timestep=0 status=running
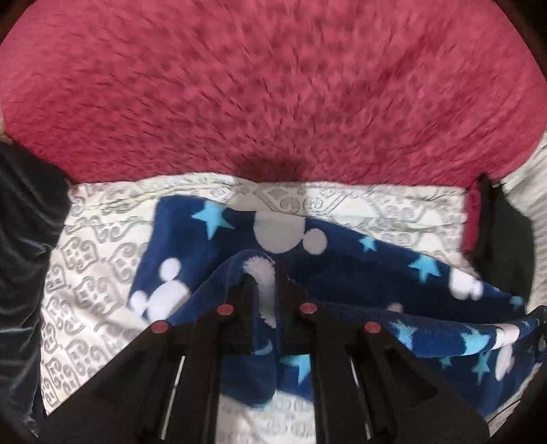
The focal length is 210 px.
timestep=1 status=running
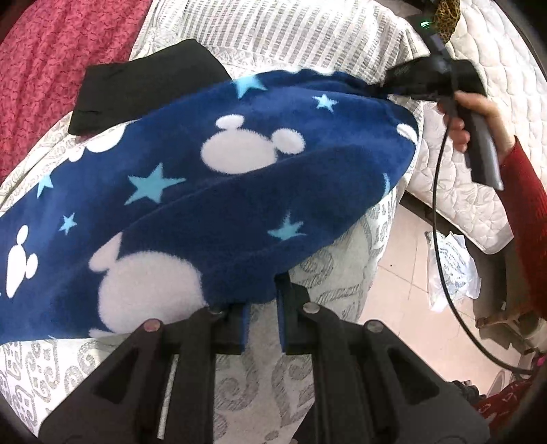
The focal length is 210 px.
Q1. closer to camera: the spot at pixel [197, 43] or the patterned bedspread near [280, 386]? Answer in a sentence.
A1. Between the spot at pixel [197, 43] and the patterned bedspread near [280, 386], the one more in the foreground is the patterned bedspread near [280, 386].

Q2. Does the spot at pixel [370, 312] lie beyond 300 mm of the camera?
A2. yes

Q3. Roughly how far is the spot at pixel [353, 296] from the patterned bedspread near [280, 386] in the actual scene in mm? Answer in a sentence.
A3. The straight-line distance between the spot at pixel [353, 296] and the patterned bedspread near [280, 386] is 78 mm.

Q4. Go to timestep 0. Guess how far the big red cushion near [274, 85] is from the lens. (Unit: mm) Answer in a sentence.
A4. The distance between the lens and the big red cushion near [274, 85] is 169 mm.

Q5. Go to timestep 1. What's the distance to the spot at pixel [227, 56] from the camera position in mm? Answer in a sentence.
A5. The camera's distance to the spot at pixel [227, 56] comes out to 340 mm.

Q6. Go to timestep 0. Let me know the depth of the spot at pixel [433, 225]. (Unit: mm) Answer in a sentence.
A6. Measured from the camera, the spot at pixel [433, 225] is 237 mm away.

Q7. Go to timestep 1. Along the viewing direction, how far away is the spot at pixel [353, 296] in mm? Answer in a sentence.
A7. The camera sees the spot at pixel [353, 296] at a depth of 130 mm.

